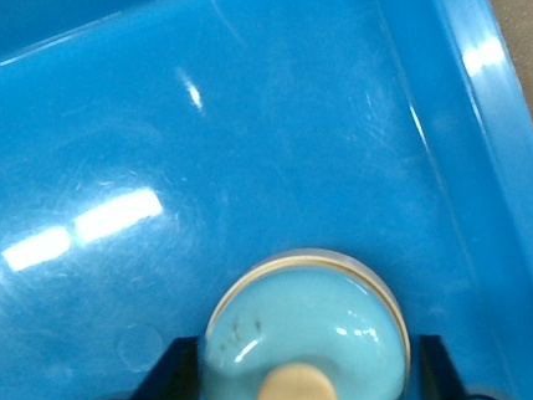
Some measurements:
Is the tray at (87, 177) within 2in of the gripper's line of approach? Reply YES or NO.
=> NO.
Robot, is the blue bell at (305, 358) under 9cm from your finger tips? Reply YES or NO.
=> YES.
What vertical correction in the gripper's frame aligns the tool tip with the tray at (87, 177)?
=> 2.4in up.
